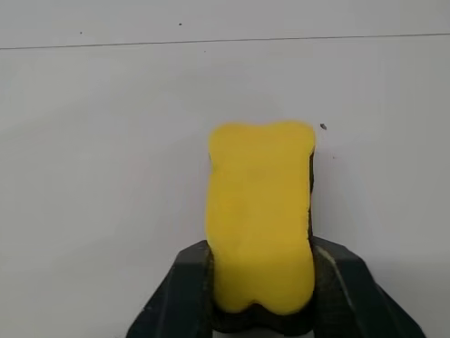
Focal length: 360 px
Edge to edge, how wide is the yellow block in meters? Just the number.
0.03

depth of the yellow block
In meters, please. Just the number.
0.09

